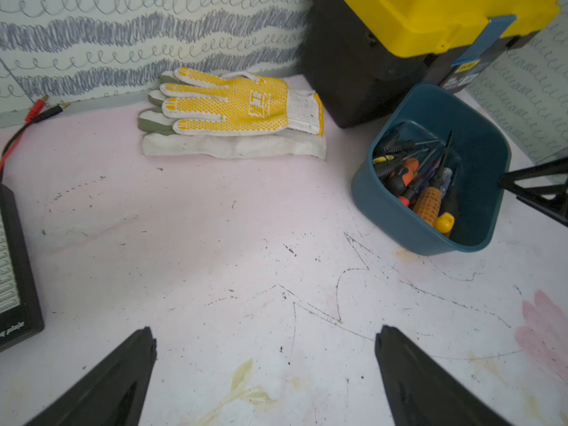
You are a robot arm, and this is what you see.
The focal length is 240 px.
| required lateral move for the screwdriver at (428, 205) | right |
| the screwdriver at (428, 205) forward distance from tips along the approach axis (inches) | 9.8 |
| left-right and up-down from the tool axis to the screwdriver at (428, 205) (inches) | 9.2 to the right, then 2.5 down |
